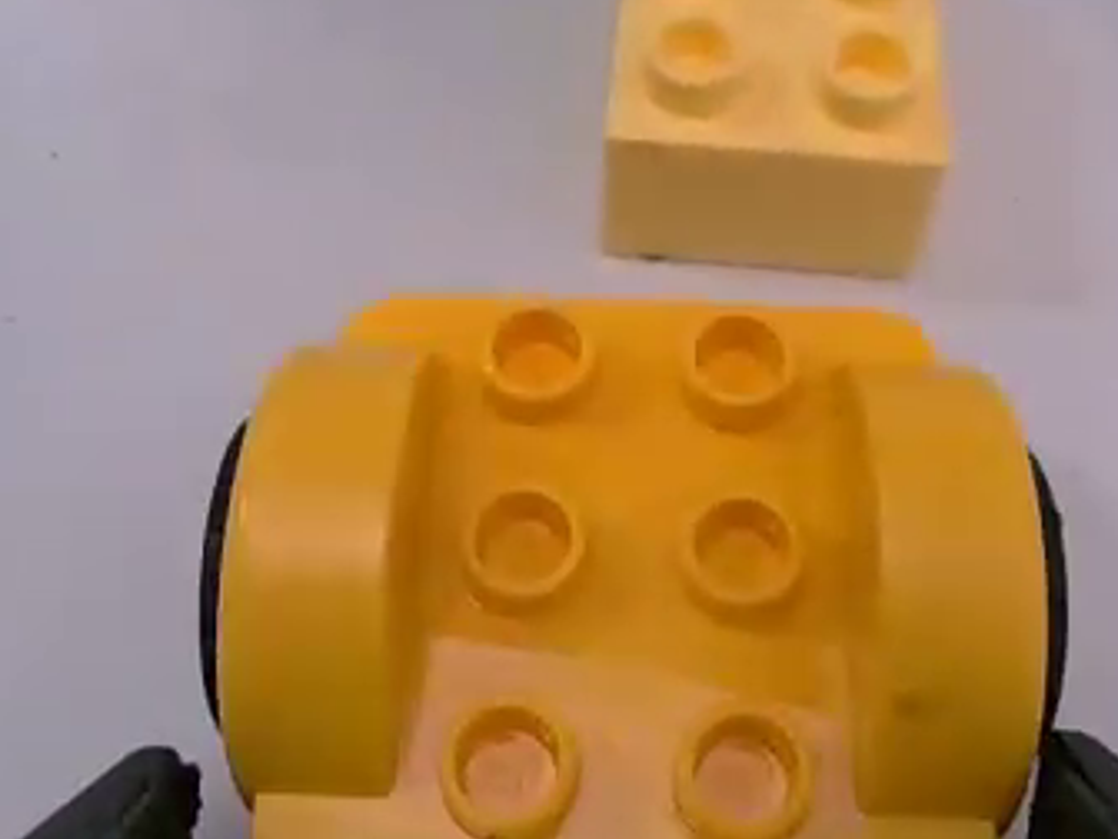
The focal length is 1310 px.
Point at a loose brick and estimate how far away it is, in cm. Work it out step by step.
Pixel: (770, 81)
Edge pixels: (614, 67), (946, 94)
Size in the image = sqrt((946 - 614)^2 + (94 - 67)^2) = 333 px
True size ≈ 3.2 cm
Depth = focal length * true size / size in the image = 1310 * 3.2 / 333 = 12.6 cm
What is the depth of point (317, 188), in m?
0.140
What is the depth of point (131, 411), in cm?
12.7
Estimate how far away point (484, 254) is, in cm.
13.5
